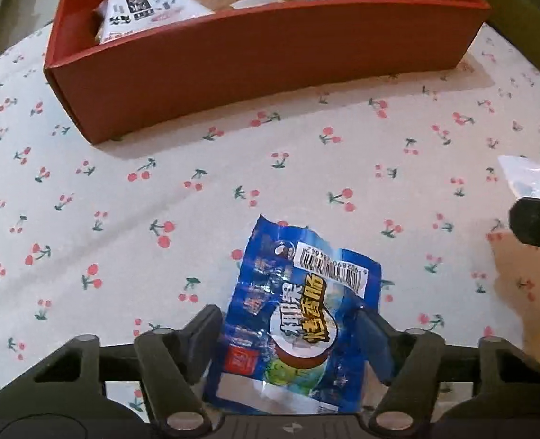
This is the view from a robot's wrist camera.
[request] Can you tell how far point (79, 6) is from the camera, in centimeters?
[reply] 19.5cm
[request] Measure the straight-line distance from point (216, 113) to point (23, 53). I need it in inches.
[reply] 8.5in
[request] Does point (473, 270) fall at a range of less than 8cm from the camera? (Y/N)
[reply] N
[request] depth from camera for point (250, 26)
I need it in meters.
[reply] 0.164m
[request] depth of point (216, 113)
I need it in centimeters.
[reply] 21.3cm
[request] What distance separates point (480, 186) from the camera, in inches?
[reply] 7.8in
